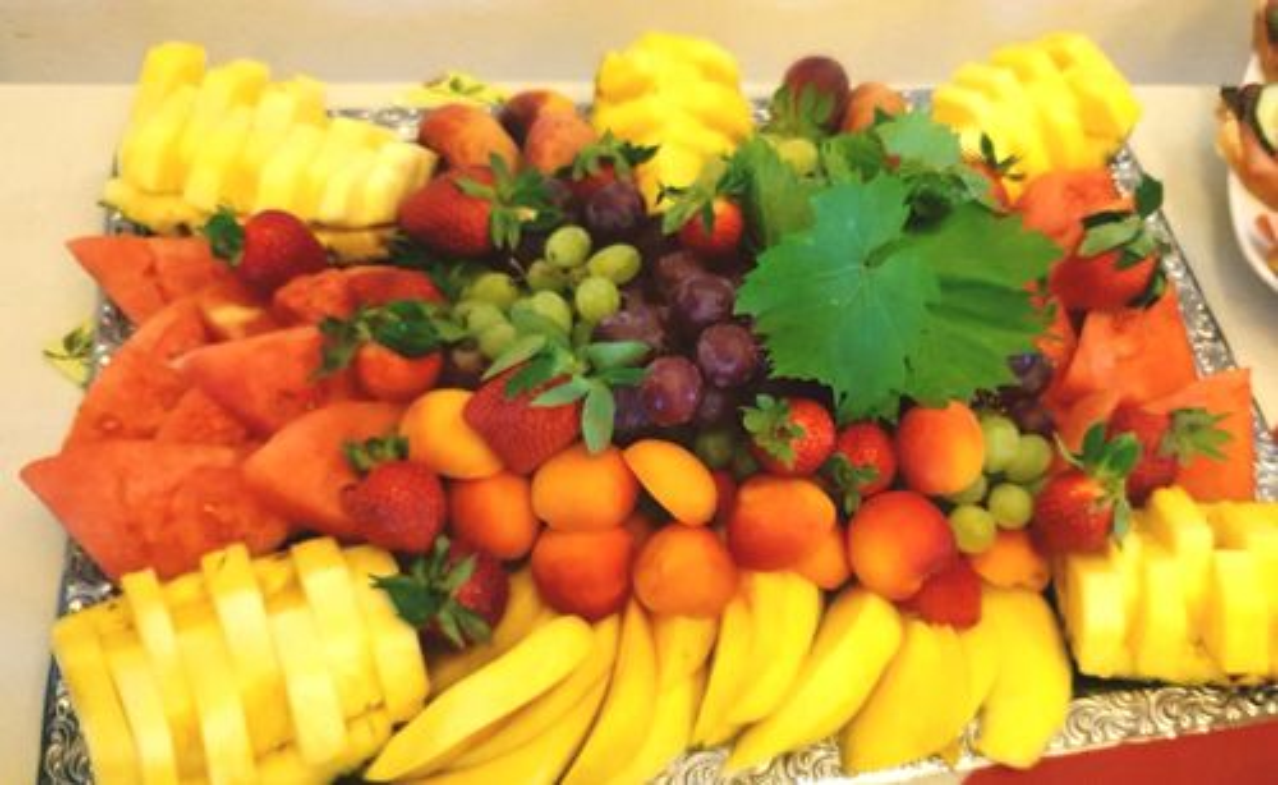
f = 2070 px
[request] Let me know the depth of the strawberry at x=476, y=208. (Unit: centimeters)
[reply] around 95.9 cm
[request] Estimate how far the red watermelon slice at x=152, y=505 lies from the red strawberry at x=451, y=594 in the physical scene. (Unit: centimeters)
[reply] around 14.3 cm
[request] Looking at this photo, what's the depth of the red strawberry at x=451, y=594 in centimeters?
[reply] around 87.3 cm
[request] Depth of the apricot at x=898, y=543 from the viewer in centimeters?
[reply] around 89.1 cm
